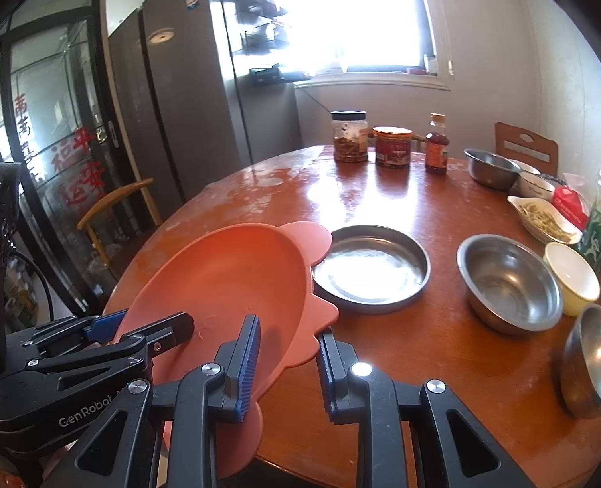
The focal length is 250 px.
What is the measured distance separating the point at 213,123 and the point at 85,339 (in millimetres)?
1034

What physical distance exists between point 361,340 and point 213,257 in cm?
14.8

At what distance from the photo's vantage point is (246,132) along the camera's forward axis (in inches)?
39.38

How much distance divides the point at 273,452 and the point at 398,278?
8.60 inches

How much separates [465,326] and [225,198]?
1.624 ft

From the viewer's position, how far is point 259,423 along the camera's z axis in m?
0.077

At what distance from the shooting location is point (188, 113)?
3.075 feet

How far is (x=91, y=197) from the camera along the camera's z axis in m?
1.157

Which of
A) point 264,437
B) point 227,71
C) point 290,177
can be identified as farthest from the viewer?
point 227,71

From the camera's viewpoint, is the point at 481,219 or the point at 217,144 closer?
the point at 481,219

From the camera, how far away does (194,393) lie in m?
0.061

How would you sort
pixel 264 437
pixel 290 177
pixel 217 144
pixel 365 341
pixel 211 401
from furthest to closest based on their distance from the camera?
1. pixel 217 144
2. pixel 290 177
3. pixel 365 341
4. pixel 264 437
5. pixel 211 401

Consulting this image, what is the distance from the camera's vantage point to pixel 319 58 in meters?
1.200

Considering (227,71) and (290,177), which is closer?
(290,177)

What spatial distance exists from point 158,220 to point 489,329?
4.728 feet

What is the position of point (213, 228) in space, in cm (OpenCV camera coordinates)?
(-15.2, -2.8, 41.1)

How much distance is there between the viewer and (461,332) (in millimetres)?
194

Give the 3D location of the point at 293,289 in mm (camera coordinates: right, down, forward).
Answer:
(-4, 26, 139)

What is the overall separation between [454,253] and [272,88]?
1.207 meters

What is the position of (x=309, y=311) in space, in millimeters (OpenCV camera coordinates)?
(4, 31, 110)

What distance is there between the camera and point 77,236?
1107mm

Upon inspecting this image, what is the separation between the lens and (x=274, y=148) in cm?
122.7

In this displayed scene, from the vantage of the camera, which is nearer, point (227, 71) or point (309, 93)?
point (227, 71)
